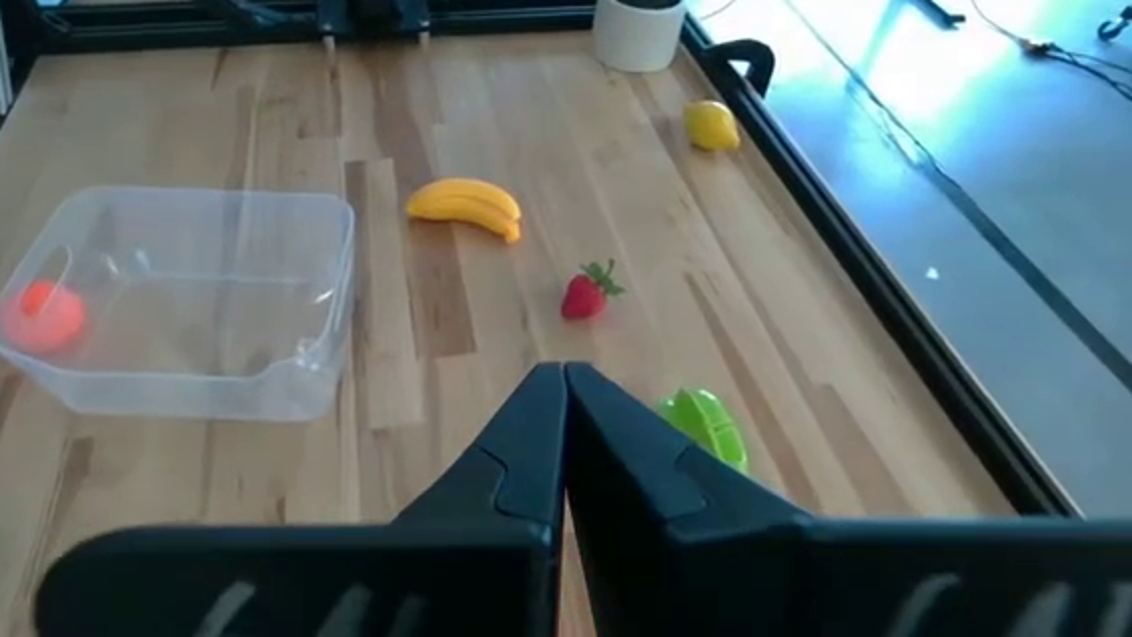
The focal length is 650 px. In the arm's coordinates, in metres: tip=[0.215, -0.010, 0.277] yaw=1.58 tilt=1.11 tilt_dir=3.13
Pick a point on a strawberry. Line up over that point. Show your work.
Strawberry: pixel (590, 287)
Going straight down, the gripper lands: below the image
Gap right in the image ≈ 0.066 m
Gap up in the image ≈ 0.265 m
Image right, in the arm's axes = (cos(yaw), sin(yaw)) = (cos(1.58), sin(1.58)) = (-0.009, 1.000)
Image up, in the arm's axes = (-sin(yaw), cos(yaw)) = (-1.000, -0.009)
Move = gap right · image right + gap up · image up = 0.066 · (-0.009, 1.000) + 0.265 · (-1.000, -0.009) = (-0.266, 0.064) m
New position = tip + move = (0.215, -0.010) + (-0.266, 0.064) = (-0.051, 0.054) m
Length of the move = √((-0.266)² + 0.064²) = 0.274 m
Lined up before moving (within 0.02 m)? 0.274 ≥ 0.02, so no
